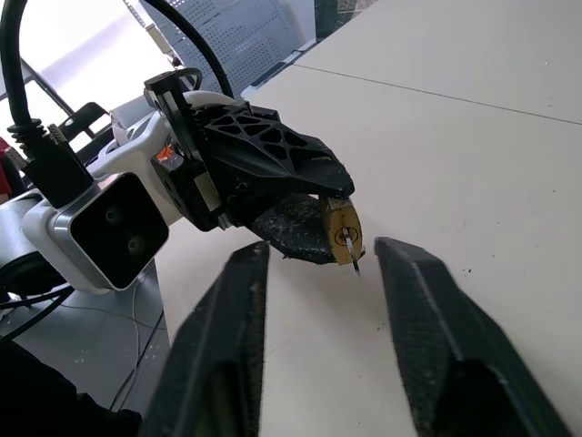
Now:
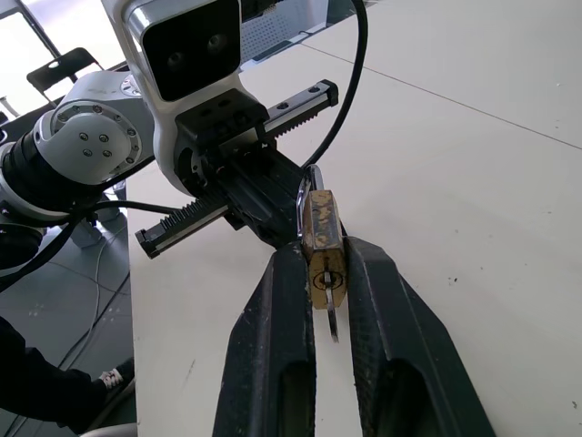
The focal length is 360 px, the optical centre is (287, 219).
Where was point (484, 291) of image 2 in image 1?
[499, 277]
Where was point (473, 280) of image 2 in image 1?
[487, 268]
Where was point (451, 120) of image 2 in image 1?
[446, 115]
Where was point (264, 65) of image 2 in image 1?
[264, 89]
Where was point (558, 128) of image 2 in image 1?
[552, 107]
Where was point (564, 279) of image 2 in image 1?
[576, 254]
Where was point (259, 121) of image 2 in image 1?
moved
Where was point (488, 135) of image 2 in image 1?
[484, 124]
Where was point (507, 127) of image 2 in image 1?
[502, 114]
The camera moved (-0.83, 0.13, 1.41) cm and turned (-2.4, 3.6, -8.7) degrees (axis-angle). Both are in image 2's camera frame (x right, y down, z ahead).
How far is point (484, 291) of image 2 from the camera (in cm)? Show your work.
Match in image 1: (499, 277)
Lens distortion: small
With the camera's turn undone = (499, 277) rotated by (2.4, -3.6, 8.7) degrees = (459, 288)
Disparity in x = 459 - 484 = -25 px
Pixels from centre = 459 - 287 = 172 px
Depth = (focal length * move right - pixels from centre * move ahead) / disparity = (360 * (-0.83) - 172 * 1.41) / (-25) = (-298.8 - 242.52) / (-25) = -541.32 / (-25) = 21.7 cm
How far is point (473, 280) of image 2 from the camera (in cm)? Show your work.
Match in image 1: (487, 268)
Lens distortion: small
With the camera's turn undone = (487, 268) rotated by (2.4, -3.6, 8.7) degrees = (449, 278)
Disparity in x = 449 - 473 = -24 px
Pixels from centre = 449 - 287 = 162 px
Depth = (focal length * move right - pixels from centre * move ahead) / disparity = (360 * (-0.83) - 162 * 1.41) / (-24) = (-298.8 - 228.42) / (-24) = -527.22 / (-24) = 22.0 cm
